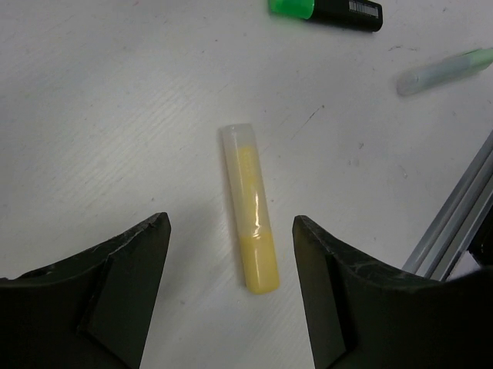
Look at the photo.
Query: If the pale green marker at pixel (461, 65) were dragged vertically to the bottom of the photo, would the bottom-left quarter contain it?
Result: No
Query: Looking at this photo, which side of the translucent yellow cylindrical marker at pixel (239, 137) holds the pale green marker at pixel (461, 65), right or left?
Result: Right
